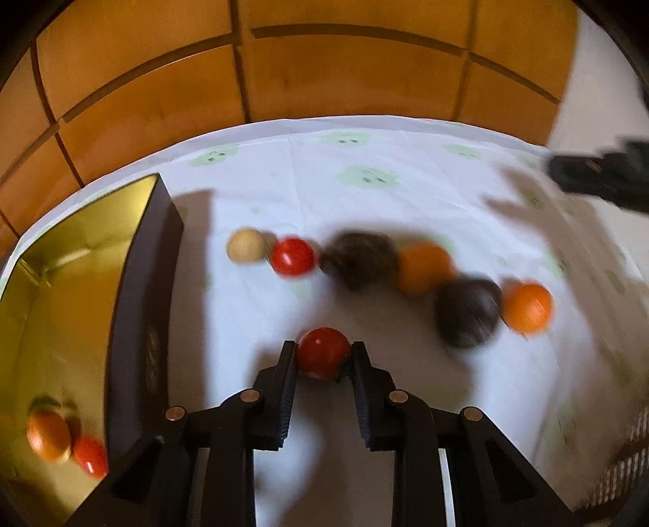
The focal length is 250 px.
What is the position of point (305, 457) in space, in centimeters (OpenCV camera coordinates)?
(-0.8, 8.9, 10.2)

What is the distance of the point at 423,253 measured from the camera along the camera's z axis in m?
0.142

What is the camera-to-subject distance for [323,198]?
0.210 meters

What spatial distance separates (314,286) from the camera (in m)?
0.160

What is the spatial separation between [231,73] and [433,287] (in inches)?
15.43

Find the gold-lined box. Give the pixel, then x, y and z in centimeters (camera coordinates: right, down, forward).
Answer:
[138, 324], at (-9.4, 2.3, 10.2)

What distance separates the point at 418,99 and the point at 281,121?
0.820 feet

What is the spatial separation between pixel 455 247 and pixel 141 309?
0.729ft

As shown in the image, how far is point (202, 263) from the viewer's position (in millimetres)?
171

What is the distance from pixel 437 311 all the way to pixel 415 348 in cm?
2.5

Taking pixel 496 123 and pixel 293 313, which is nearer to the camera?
pixel 293 313

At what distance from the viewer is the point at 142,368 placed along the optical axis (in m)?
0.096

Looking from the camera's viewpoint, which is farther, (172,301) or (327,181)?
(327,181)

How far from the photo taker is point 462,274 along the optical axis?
16.7cm

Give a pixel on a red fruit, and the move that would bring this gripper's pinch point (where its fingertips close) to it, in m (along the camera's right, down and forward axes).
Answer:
(323, 359), offset (0.001, 0.000, -0.026)

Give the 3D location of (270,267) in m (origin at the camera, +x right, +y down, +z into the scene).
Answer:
(-0.035, -0.009, 0.168)

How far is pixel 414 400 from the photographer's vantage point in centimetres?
7.1

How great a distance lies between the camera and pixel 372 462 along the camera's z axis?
100 mm

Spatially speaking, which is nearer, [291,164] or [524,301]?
[524,301]
